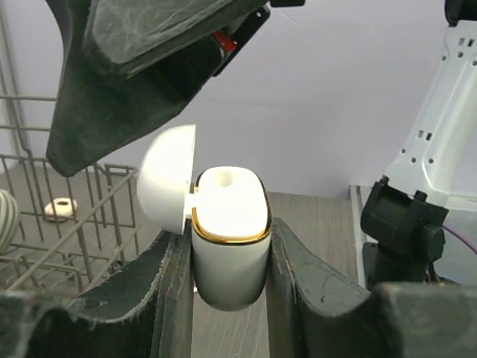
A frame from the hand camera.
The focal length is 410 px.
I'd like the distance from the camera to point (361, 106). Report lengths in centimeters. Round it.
74
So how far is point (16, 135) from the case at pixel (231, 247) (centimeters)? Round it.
93
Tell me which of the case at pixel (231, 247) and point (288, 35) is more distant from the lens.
point (288, 35)
